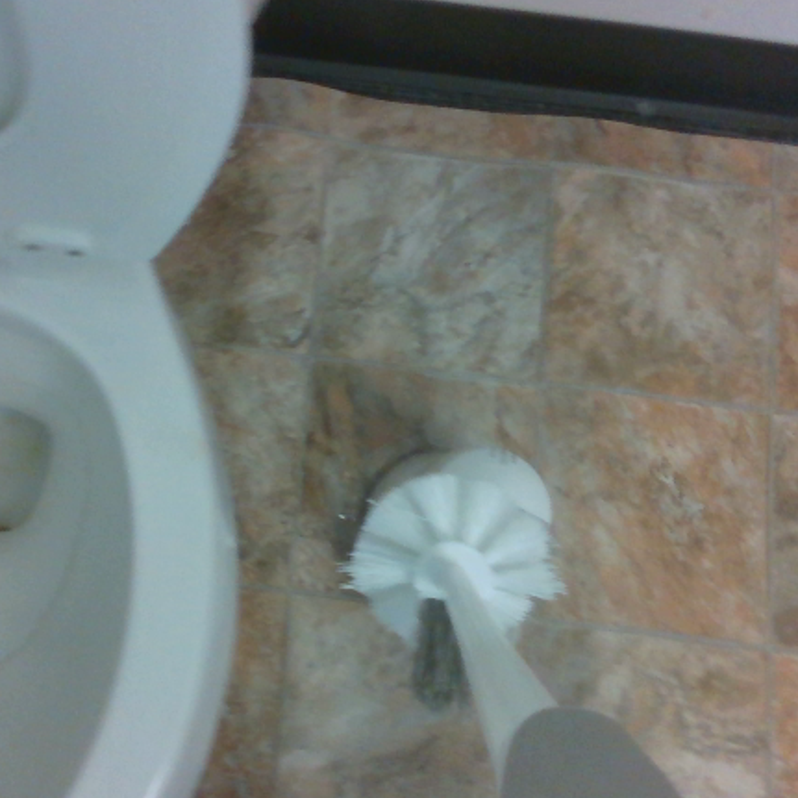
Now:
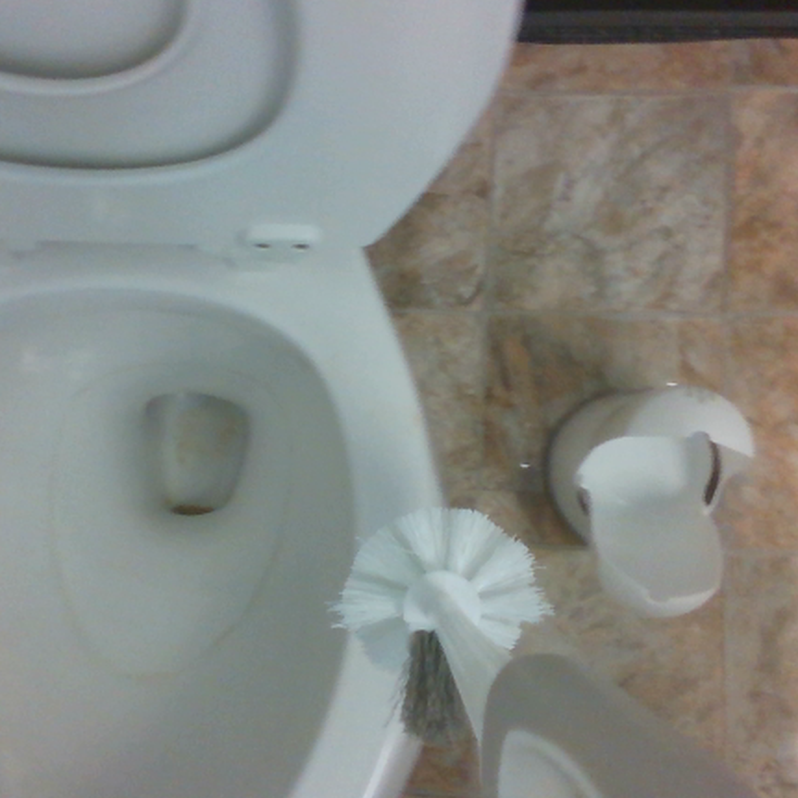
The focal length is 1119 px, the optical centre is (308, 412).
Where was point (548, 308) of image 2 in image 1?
[372, 361]
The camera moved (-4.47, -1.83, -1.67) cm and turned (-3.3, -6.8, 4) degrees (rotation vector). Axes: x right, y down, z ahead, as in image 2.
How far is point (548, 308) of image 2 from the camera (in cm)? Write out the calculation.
In image 1: (372, 361)
Lens distortion: small
Without the rotation = (372, 361) rotated by (3.3, 6.8, -4) degrees = (501, 286)
Disparity in x = 501 - 548 = -47 px
Pixels from centre = 501 - 308 = 193 px
Depth = (focal length * move right - pixels from centre * move ahead) / disparity = (1119 * (-4.47) - 193 * (-1.67)) / (-47) = (-5001.93 - (-322.31)) / (-47) = -4679.62 / (-47) = 99.6 cm
